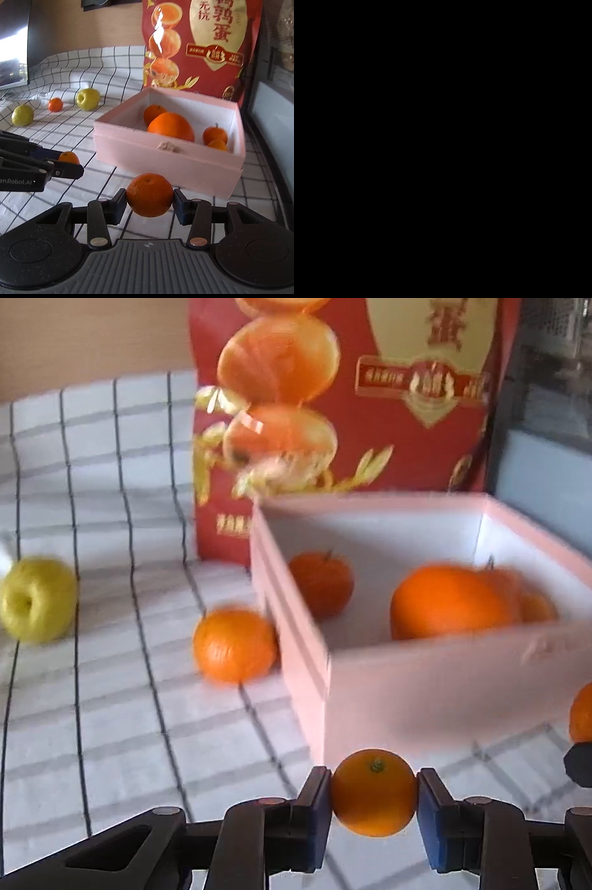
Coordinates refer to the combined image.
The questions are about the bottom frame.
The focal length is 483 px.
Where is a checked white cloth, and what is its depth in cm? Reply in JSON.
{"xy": [46, 754], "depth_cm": 20.6}
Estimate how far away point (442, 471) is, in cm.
36.6
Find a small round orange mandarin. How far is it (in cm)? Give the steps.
Location: (373, 800)
Opposite edges: (374, 749), (374, 836)
Span in pixels = 836 - 749 = 87 px
True span ≈ 2.5 cm
Distance from the camera = focal length × true span / span in pixels = 483 × 2.5 / 87 = 13.9 cm
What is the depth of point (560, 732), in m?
0.257
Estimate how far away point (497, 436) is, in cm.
41.8
